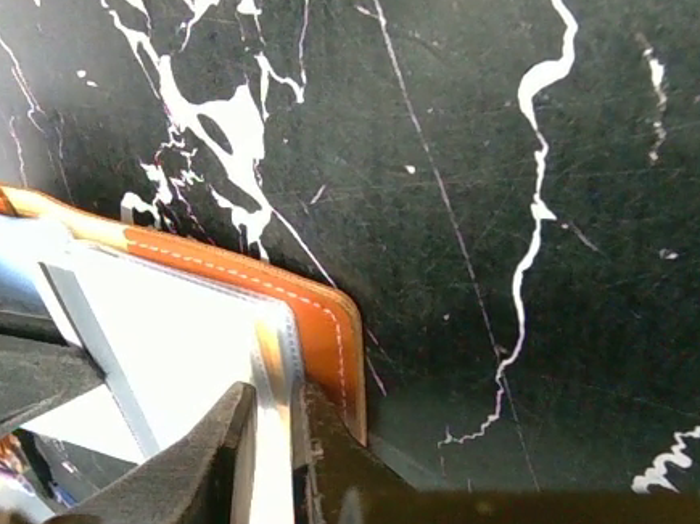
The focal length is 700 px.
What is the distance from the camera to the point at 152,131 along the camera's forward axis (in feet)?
0.474

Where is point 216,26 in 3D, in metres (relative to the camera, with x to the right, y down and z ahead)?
(-0.022, -0.038, 0.116)

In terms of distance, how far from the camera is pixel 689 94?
0.244 ft

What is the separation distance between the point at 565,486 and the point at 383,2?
0.264ft

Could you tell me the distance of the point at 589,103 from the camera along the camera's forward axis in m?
0.082

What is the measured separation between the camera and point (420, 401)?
12.9 cm

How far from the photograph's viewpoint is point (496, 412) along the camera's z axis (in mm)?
117

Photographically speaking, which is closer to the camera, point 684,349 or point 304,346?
point 684,349

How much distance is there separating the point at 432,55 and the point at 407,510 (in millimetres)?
68

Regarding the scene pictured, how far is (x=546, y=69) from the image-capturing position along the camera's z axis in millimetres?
83

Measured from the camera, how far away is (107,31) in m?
0.137

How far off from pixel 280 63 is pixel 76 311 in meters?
0.094

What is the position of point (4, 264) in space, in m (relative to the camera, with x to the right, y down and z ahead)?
(-0.090, 0.001, 0.177)

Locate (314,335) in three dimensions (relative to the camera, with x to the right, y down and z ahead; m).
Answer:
(-0.007, 0.015, 0.137)

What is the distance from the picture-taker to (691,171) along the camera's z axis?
7.8 cm

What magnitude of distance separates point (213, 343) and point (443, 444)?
0.057m

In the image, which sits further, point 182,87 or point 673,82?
point 182,87

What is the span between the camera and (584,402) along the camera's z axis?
104 millimetres

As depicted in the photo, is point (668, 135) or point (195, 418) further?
point (195, 418)

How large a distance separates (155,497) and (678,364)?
0.067 meters

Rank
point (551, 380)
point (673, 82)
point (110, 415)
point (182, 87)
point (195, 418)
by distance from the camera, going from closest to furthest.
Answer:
point (673, 82) → point (551, 380) → point (182, 87) → point (195, 418) → point (110, 415)

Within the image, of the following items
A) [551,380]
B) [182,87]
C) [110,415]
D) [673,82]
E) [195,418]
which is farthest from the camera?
[110,415]

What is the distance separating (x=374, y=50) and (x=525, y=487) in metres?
0.078
